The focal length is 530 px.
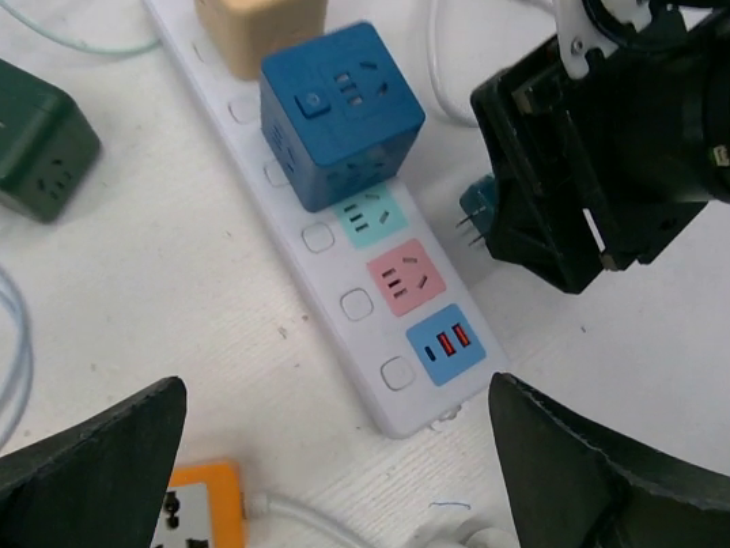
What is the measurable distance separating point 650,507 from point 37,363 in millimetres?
294

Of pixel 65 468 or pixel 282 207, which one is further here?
pixel 282 207

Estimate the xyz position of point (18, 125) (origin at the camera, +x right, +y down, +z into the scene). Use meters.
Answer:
(-0.160, -0.068, 0.246)

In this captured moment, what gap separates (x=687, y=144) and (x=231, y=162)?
23.6 cm

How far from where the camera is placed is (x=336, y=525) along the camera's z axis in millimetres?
272

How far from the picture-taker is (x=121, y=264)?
0.293 meters

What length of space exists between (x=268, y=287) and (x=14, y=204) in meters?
0.133

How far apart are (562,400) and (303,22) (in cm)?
25.7

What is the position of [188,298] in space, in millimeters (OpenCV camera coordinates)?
(-98, 14, 294)

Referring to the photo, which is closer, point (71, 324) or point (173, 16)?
point (71, 324)

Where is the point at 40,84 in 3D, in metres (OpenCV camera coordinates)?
(-0.154, -0.090, 0.254)

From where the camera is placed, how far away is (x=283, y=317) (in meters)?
0.300

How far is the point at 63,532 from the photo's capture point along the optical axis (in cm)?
8.3

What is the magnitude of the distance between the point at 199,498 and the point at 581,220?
0.700 ft

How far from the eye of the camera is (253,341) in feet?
0.965

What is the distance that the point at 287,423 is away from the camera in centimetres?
28.6

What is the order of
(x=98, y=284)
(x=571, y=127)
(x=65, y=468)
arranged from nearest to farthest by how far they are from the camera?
(x=65, y=468), (x=571, y=127), (x=98, y=284)

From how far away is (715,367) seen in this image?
337 mm

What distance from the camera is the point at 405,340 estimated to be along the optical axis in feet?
0.909

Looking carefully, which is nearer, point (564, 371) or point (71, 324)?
point (71, 324)

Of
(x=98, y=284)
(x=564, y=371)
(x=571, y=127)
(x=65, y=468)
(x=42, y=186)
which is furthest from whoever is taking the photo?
(x=564, y=371)

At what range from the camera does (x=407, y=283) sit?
11.22 inches

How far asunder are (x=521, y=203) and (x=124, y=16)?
0.267m
